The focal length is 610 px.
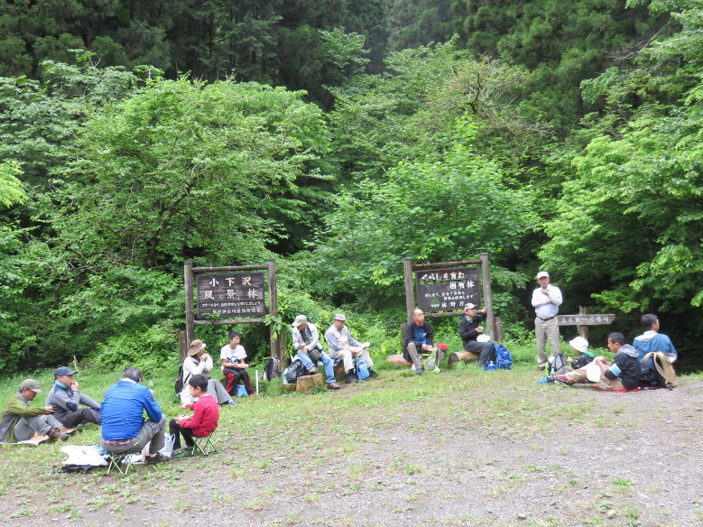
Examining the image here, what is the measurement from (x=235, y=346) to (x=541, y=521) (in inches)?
273

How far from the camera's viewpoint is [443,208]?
609 inches

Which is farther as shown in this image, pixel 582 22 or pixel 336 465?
pixel 582 22

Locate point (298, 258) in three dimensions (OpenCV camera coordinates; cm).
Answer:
(-155, -14, 1788)

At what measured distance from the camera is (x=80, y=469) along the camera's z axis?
633 centimetres

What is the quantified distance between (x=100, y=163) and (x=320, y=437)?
9.44 metres

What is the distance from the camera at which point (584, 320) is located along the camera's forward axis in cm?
1054

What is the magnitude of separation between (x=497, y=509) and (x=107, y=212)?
1165cm

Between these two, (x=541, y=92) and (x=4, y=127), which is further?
(x=541, y=92)

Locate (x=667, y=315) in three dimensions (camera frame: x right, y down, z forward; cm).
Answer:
(884, 145, 1713)

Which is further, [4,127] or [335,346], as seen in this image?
[4,127]

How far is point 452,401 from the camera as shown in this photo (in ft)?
27.9

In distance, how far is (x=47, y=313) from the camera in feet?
49.8

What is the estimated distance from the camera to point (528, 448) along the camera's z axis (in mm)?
6112

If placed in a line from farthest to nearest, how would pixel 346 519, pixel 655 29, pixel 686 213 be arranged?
pixel 655 29, pixel 686 213, pixel 346 519

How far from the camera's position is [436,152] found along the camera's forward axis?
1994cm

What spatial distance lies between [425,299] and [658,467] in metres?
7.10

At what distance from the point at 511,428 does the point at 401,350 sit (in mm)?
5859

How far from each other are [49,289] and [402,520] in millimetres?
13376

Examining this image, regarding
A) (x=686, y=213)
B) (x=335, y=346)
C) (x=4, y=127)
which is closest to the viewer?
(x=335, y=346)

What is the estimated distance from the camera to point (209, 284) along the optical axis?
37.6 feet

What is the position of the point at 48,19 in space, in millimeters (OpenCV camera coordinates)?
(-8851, -7126, 17968)

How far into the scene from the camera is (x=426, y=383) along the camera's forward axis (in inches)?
395
